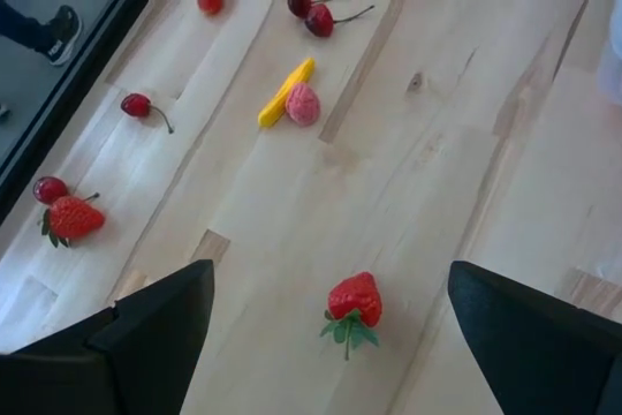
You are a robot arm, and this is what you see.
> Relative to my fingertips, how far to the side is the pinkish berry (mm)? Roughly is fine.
7mm left
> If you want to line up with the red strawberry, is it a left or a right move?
right
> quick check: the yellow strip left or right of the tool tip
left
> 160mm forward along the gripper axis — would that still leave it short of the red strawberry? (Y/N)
N
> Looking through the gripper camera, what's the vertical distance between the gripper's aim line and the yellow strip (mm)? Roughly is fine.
45mm up
